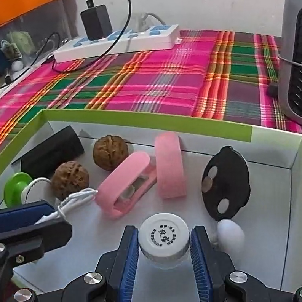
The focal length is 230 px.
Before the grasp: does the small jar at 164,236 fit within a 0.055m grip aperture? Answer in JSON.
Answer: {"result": true}
